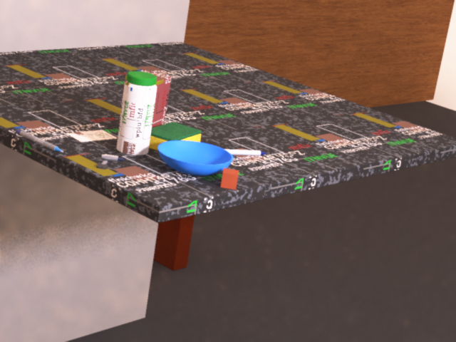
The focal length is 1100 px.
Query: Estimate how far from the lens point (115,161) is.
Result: about 2.02m
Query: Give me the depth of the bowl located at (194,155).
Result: about 2.09m
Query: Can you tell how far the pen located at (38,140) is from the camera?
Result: about 2.05m
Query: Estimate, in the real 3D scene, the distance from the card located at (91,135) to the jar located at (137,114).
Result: about 0.16m
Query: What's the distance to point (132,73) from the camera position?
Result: about 2.04m
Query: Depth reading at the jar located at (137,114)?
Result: about 2.03m
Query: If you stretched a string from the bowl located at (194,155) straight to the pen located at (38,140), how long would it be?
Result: about 0.29m
